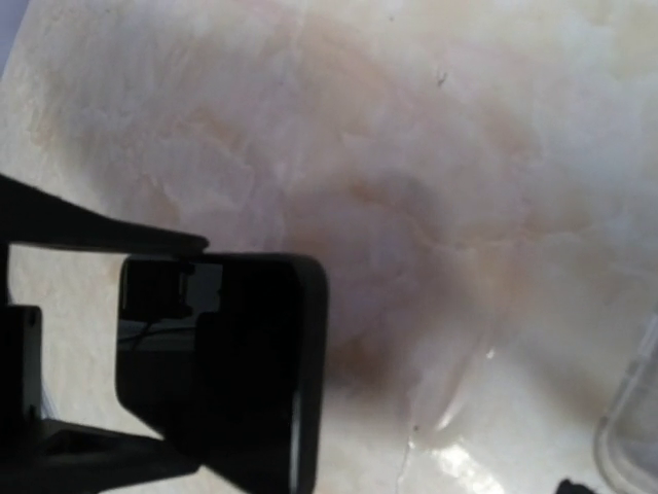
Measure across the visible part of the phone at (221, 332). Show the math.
True span ≈ 6.9 cm
Edge pixels: (215, 472), (225, 254)
Span in pixels = √((225 − 215)² + (472 − 254)²) = 218 px
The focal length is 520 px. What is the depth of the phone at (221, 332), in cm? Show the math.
Depth = focal length × true span ÷ span in pixels = 520 × 6.9 ÷ 218 = 16.5 cm
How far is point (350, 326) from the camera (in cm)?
18.3
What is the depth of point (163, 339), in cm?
19.0
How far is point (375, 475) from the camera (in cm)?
16.9
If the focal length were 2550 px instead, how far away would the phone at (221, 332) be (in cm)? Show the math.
Depth = focal length × true span ÷ span in pixels = 2550 × 6.9 ÷ 218 = 80.7 cm
